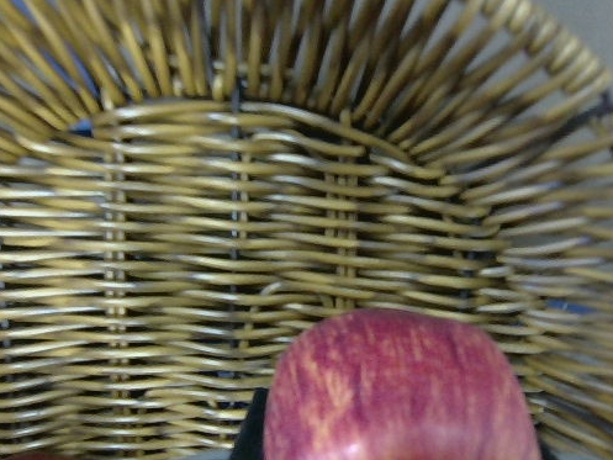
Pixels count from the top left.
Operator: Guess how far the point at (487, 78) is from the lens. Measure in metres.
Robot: Estimated at 0.133 metres.
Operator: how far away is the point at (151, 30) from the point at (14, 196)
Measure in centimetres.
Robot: Close to 6.1 centimetres.
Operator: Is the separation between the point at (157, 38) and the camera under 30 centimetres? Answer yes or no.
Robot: Yes.
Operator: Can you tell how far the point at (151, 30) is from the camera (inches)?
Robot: 5.5 inches or so.
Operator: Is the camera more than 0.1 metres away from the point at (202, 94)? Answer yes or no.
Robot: Yes.
